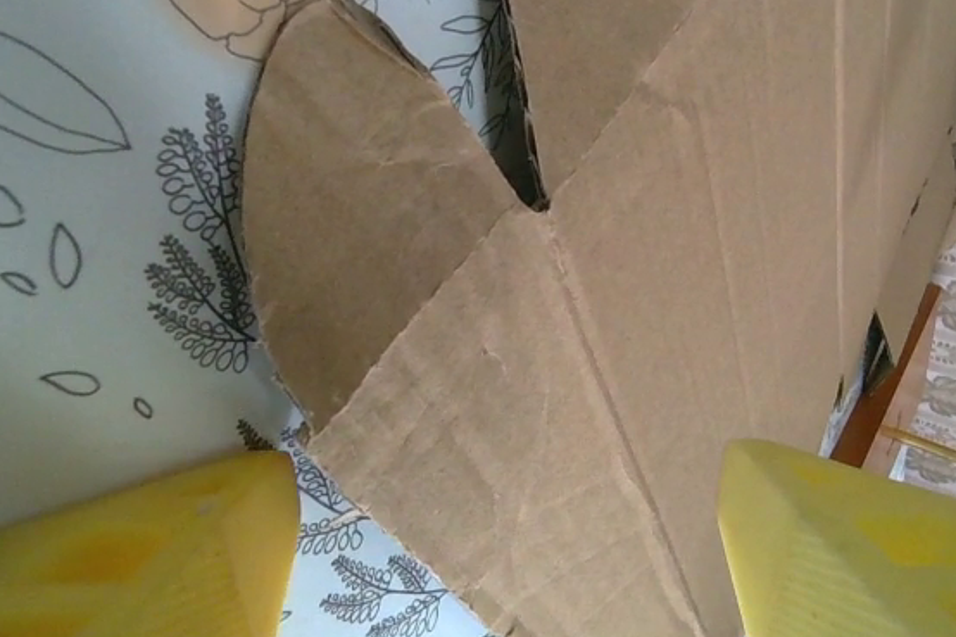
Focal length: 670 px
* **gripper advance to level with the cardboard at column 527, row 382 (centimetres):** 2.8
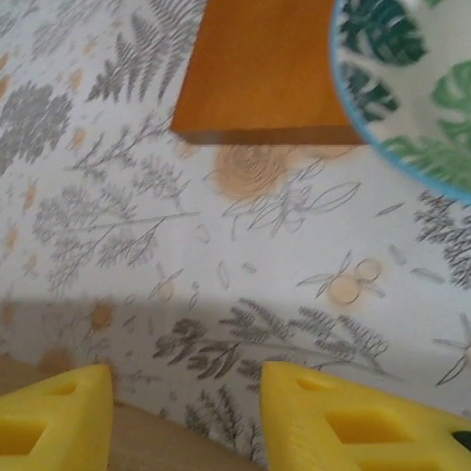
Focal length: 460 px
* **gripper advance to level with the bowl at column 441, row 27 (centimetres):** 8.7
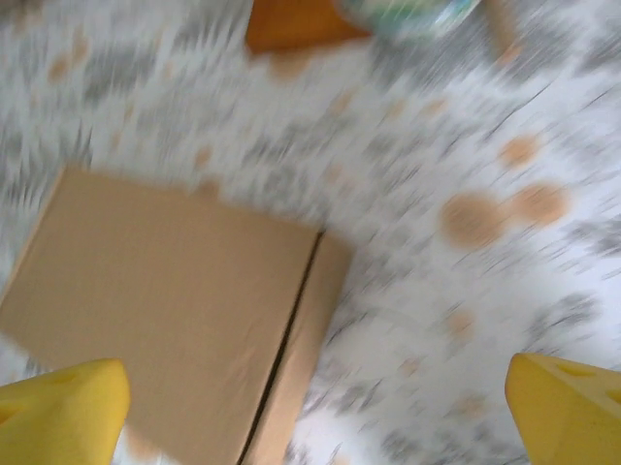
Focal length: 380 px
* **gripper advance to level with the cardboard at column 212, row 295 (centimetres):** 13.5
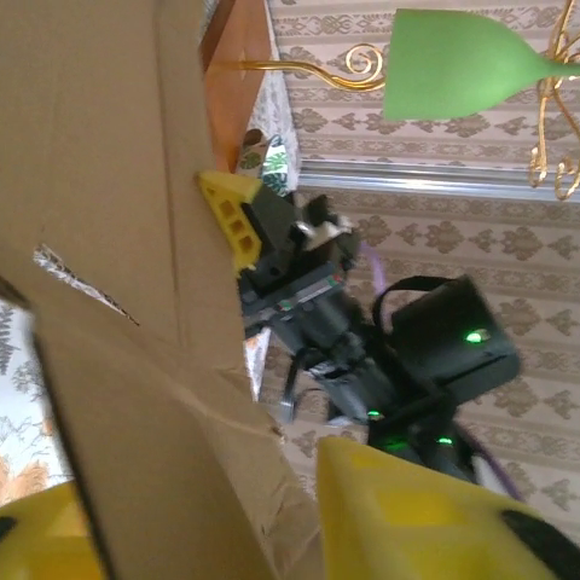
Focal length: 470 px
* **gripper advance to level with the cardboard at column 23, row 126 (centimetres):** 14.8
